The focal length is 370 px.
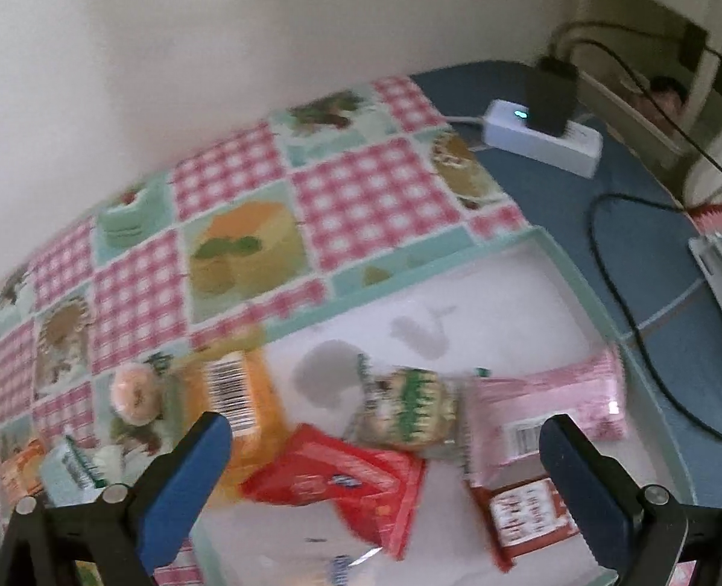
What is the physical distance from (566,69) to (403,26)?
218mm

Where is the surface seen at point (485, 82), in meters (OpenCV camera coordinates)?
(0.151, -0.266, 0.393)

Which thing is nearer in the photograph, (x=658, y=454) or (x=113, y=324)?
(x=658, y=454)

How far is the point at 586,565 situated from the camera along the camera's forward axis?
0.150 metres

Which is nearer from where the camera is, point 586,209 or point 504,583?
point 504,583

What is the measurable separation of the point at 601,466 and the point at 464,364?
0.542 ft

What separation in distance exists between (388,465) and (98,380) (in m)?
0.284

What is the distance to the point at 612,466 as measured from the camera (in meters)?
0.066

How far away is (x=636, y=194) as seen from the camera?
0.278m

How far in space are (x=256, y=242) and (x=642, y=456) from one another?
13.62 inches

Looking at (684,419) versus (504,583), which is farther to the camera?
(684,419)

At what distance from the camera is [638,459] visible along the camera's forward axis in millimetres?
173

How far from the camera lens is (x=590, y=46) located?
14.70 inches

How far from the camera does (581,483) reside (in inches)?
2.79

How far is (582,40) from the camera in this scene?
1.200 ft

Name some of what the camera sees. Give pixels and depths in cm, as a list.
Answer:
- white power strip [542, 147]: 30.1 cm
- red packet [339, 478]: 16.1 cm
- orange bag [240, 406]: 20.0 cm
- white tray [496, 290]: 25.5 cm
- barcode [525, 437]: 17.2 cm
- red-and-white milk snack [527, 507]: 16.0 cm

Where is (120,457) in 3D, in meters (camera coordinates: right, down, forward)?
(-0.203, 0.133, 0.240)

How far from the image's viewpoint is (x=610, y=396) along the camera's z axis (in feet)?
0.560
